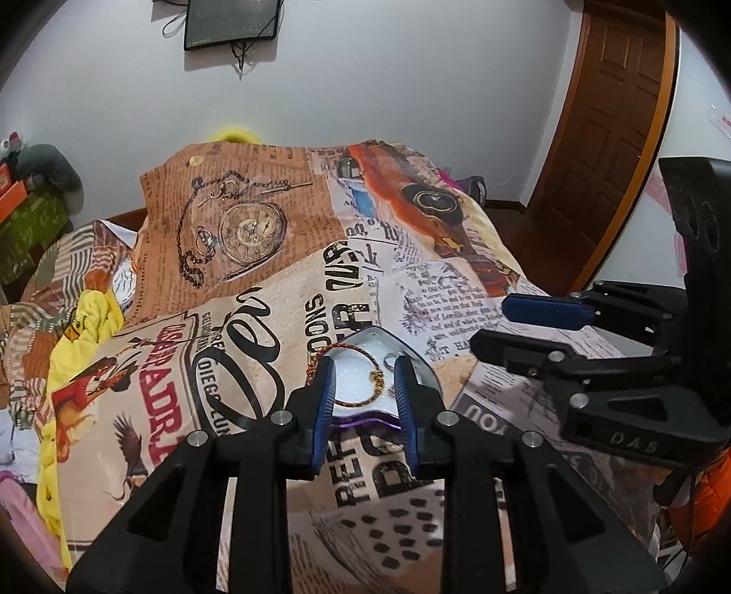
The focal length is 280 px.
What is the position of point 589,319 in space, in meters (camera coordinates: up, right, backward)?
(-0.014, 0.125, -0.121)

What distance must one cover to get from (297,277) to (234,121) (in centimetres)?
114.2

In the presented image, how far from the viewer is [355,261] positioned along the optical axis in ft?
1.16

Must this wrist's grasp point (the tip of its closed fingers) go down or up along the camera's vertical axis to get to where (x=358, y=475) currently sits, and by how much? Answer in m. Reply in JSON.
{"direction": "down", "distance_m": 0.091}

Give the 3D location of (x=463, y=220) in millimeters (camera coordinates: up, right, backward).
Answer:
(178, 231, -628)

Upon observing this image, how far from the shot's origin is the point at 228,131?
1.02 meters

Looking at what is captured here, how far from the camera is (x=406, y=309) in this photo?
0.30m

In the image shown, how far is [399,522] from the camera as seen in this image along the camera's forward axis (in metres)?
0.14

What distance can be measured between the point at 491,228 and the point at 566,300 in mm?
595

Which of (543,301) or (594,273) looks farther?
(594,273)

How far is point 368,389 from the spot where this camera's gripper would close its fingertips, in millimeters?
80

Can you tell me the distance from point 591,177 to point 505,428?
1962 mm

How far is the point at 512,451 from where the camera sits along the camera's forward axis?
0.07 metres

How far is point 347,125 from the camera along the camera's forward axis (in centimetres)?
121.0

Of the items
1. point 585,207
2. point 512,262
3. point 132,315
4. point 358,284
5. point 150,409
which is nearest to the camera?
point 150,409

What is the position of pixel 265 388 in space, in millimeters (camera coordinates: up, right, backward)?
(-84, -90, -231)

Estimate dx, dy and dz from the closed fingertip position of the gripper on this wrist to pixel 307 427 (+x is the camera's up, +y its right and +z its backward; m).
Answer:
(-0.007, -0.018, 0.051)

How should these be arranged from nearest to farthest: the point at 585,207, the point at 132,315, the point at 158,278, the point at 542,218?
1. the point at 132,315
2. the point at 158,278
3. the point at 585,207
4. the point at 542,218

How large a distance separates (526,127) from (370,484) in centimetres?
216.2

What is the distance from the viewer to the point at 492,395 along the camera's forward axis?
228 millimetres

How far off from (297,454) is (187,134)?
1409mm

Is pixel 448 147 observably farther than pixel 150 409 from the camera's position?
Yes

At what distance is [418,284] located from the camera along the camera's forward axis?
1.069 feet

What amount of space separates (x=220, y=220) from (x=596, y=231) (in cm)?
203.1

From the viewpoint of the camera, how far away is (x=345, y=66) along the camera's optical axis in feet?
3.19

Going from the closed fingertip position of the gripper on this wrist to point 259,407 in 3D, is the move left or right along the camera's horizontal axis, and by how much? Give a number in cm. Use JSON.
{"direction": "left", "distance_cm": 9.2}

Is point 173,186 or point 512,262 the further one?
point 512,262
